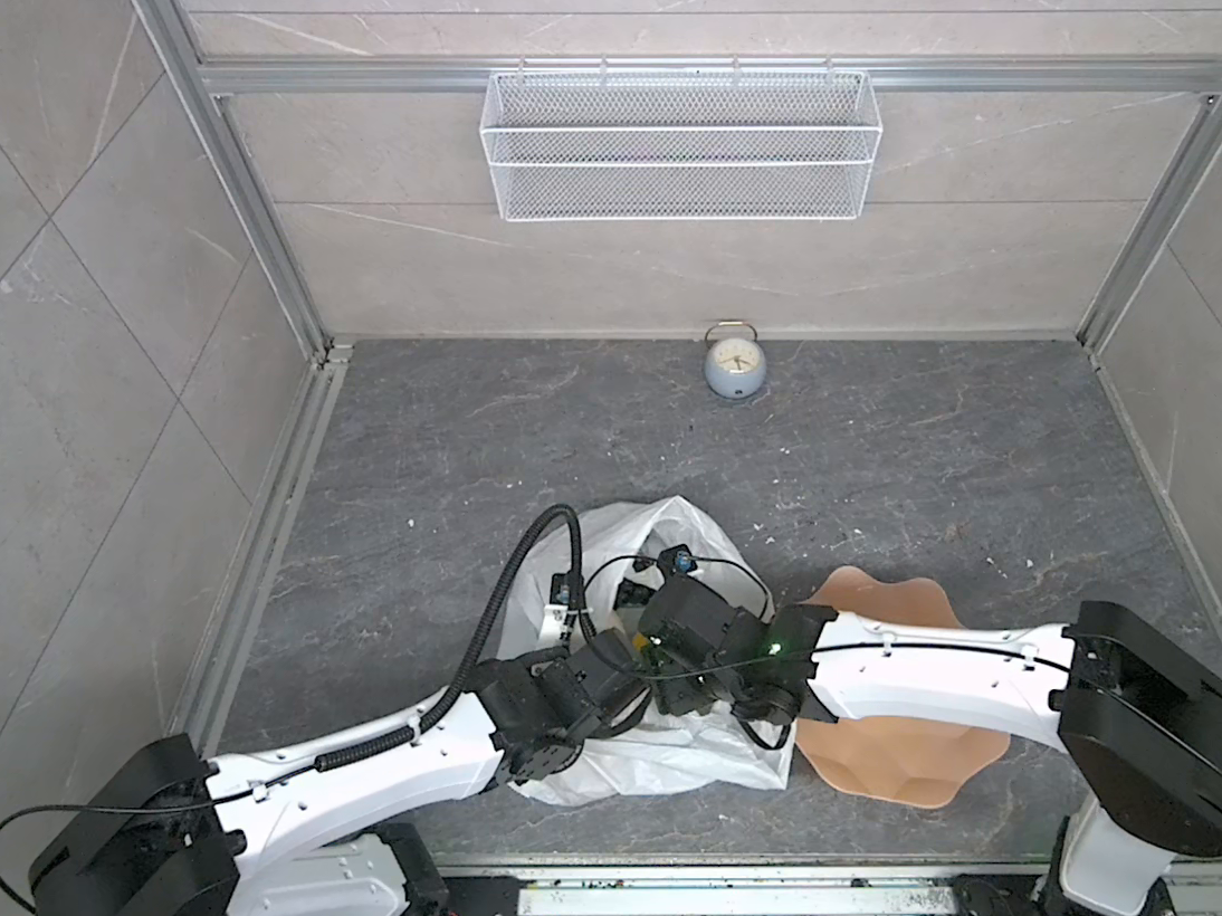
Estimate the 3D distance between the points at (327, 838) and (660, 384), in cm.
76.9
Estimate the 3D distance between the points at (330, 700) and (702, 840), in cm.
42.5
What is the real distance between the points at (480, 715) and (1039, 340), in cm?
102.1
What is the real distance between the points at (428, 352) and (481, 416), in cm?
15.6
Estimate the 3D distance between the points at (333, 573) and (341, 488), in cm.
12.7
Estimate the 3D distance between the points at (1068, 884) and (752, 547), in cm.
47.2
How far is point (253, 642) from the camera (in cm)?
93.5
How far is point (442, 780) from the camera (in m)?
0.537
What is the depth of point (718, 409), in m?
1.148
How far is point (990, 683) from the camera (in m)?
0.500
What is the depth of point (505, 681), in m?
0.604
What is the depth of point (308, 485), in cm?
107.1
